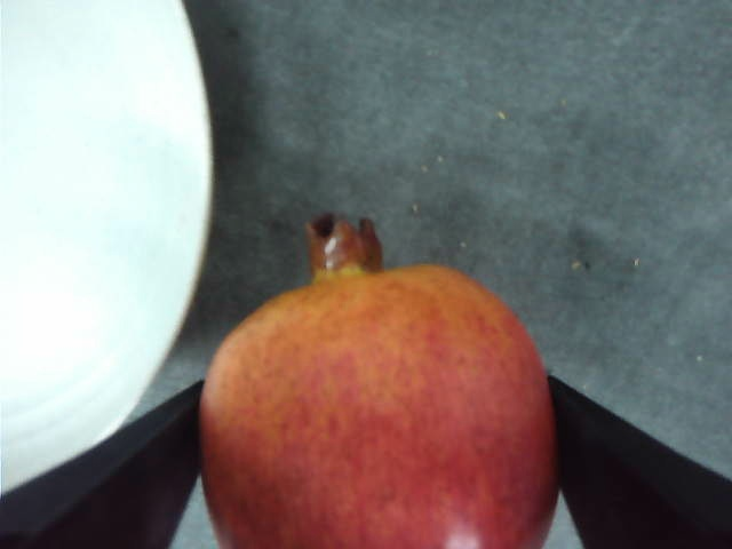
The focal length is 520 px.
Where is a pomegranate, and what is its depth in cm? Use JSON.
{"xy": [378, 402], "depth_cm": 8.0}
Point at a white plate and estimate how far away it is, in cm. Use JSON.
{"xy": [92, 229], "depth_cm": 14.2}
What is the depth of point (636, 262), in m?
0.141
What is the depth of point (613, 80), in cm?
13.4
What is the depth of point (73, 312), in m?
0.146
